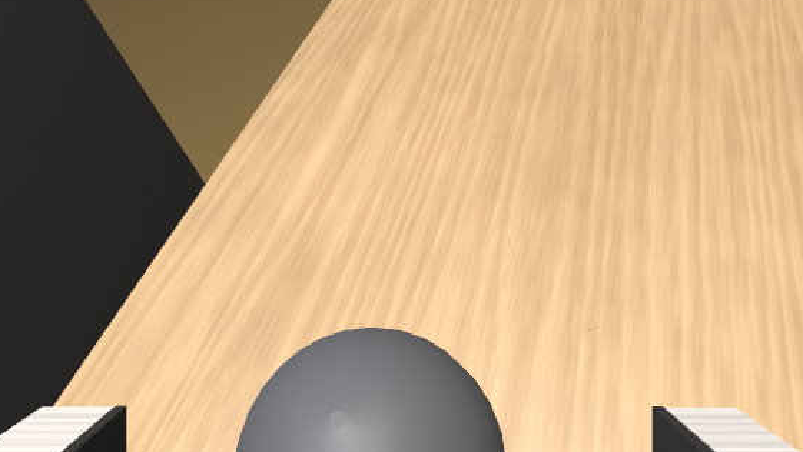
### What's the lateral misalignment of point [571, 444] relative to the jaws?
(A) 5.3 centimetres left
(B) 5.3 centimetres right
B

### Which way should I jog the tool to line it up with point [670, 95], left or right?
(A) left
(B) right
B

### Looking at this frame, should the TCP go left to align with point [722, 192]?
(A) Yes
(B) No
B

